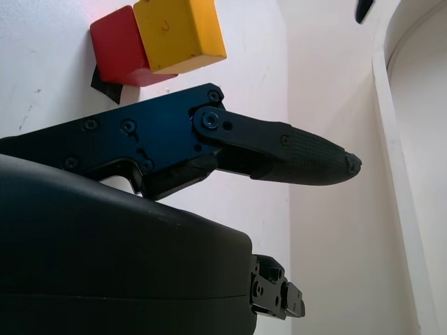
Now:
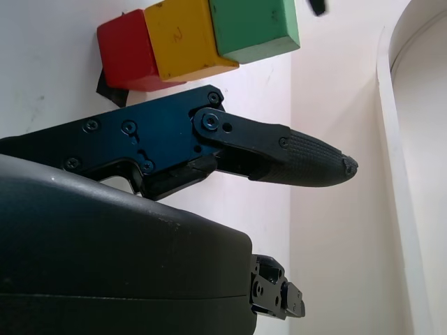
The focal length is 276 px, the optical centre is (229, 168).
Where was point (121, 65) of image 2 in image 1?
[114, 59]
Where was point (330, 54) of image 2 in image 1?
[326, 52]
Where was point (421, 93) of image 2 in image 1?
[419, 87]
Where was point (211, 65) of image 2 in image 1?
[198, 54]
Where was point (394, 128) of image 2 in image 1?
[391, 121]
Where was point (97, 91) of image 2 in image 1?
[92, 86]
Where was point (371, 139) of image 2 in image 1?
[370, 135]
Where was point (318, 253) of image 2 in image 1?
[320, 249]
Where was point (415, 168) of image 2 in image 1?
[415, 162]
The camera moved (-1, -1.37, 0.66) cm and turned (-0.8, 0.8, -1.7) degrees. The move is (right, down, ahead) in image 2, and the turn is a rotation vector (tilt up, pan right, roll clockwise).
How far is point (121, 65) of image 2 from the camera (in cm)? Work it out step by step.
Same point in image 1: (114, 59)
Lens distortion: small
Corrected for the turn = (114, 59) rotated by (0.8, -0.8, 1.7) degrees = (112, 50)
Disparity in y = 50 - 65 = -15 px
Pixels from centre = 50 - 168 = -118 px
Depth = (focal length * move down - pixels from centre * move ahead) / disparity = (276 * (-1.37) - (-118) * 0.66) / (-15) = (-378.12 - (-77.88)) / (-15) = -300.24 / (-15) = 20.0 cm
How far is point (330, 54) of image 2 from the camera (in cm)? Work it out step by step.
Same point in image 1: (326, 52)
Lens distortion: small
Corrected for the turn = (326, 52) rotated by (0.8, -0.8, 1.7) degrees = (326, 51)
Disparity in x = 326 - 330 = -4 px, too small to triangulate
Estimated depth ≈ 91.8 cm
